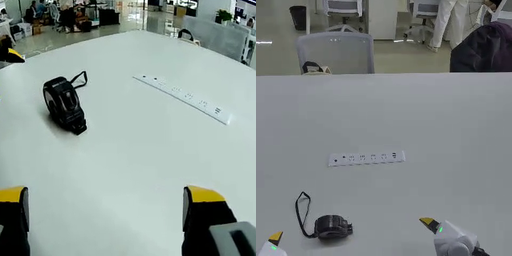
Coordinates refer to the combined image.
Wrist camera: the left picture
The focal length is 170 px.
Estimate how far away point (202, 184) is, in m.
0.21
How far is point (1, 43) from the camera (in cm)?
338.7
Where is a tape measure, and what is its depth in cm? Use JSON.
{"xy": [63, 100], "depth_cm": 28.8}
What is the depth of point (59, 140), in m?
0.30
